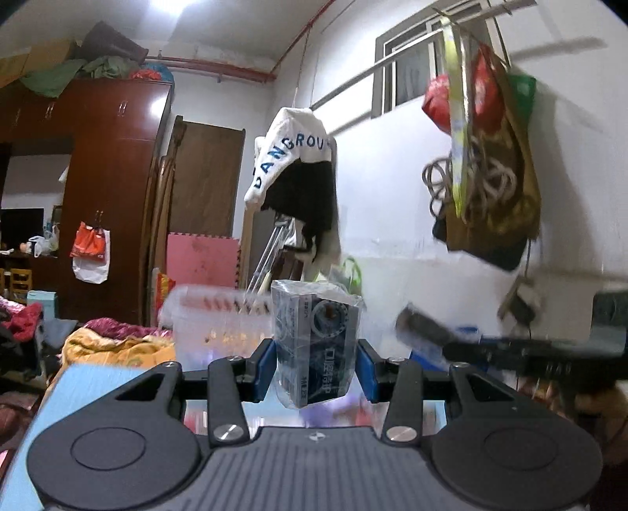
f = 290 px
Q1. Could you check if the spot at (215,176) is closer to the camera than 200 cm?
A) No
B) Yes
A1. A)

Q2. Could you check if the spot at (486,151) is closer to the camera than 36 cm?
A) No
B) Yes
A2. A)

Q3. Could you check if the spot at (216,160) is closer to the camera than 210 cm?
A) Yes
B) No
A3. B)

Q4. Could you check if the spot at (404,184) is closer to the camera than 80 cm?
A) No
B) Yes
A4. A)

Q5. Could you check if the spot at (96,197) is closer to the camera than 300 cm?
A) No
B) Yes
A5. B)

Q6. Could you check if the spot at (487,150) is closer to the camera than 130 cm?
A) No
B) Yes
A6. B)

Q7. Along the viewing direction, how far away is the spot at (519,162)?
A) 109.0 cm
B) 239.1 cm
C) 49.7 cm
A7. C)

